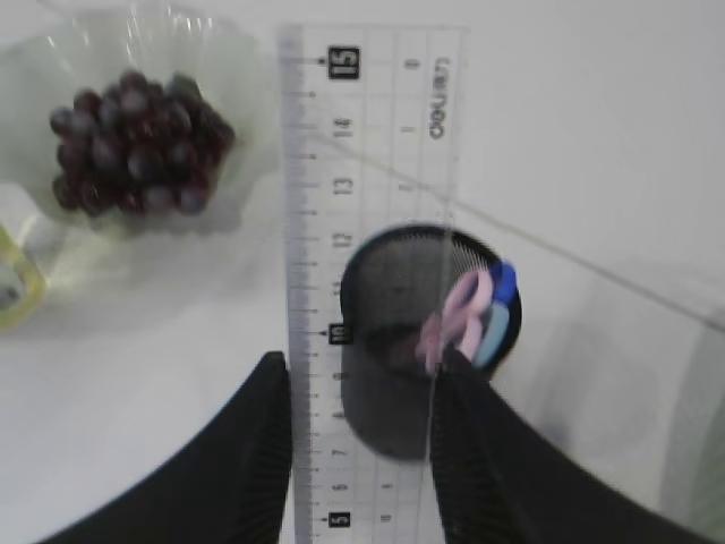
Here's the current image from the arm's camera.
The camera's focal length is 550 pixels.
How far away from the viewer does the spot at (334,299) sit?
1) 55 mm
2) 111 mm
2)
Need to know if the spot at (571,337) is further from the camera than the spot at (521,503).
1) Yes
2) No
1)
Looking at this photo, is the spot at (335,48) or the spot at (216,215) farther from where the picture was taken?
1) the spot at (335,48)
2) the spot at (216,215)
2)
